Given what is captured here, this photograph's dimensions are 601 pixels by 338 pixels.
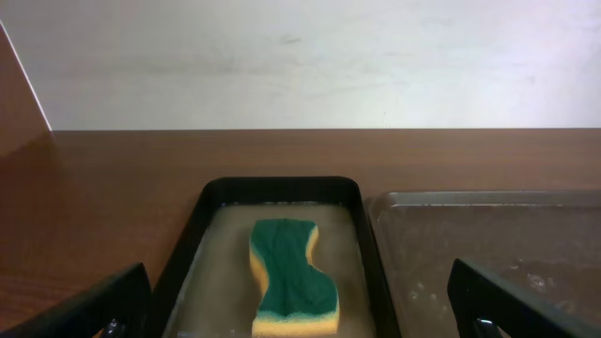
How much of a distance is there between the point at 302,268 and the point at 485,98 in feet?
1.731

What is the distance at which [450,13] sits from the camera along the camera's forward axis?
0.510m

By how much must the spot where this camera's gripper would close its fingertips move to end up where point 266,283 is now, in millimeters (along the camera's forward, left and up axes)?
(167, 30, -64)

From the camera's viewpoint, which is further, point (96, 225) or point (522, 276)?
point (96, 225)

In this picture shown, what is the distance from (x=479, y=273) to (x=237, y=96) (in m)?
0.564

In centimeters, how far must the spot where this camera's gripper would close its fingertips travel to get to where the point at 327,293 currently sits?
16.8

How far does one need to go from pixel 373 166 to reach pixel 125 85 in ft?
1.608

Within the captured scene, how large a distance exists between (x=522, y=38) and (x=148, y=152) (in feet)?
2.272

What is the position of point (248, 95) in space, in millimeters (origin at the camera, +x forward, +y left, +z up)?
(589, 103, 144)

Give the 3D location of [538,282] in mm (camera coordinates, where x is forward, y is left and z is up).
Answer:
(288, -226, -107)

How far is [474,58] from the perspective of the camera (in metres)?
0.549

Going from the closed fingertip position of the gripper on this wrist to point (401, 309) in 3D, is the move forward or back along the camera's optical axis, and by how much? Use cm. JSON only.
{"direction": "forward", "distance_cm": 16.5}

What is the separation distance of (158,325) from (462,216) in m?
0.346

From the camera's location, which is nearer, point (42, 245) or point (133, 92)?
point (42, 245)

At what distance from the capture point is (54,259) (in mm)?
326

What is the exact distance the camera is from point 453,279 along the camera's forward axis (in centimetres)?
9.3

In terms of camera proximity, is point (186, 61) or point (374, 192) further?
point (186, 61)

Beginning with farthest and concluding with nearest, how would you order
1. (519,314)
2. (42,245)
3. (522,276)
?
(42,245) → (522,276) → (519,314)

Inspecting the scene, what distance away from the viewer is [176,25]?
526mm

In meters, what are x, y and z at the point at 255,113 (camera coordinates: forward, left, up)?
(0.608, 0.091, 0.113)

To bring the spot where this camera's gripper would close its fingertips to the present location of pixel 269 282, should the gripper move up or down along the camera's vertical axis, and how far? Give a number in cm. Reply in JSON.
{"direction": "down", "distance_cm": 6.1}

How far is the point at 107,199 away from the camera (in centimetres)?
42.2

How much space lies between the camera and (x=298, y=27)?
1.719 ft

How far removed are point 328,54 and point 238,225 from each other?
352 mm

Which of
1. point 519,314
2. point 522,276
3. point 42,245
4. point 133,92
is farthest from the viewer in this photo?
point 133,92

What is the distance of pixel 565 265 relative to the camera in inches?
12.03

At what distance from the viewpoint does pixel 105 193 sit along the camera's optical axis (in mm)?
434
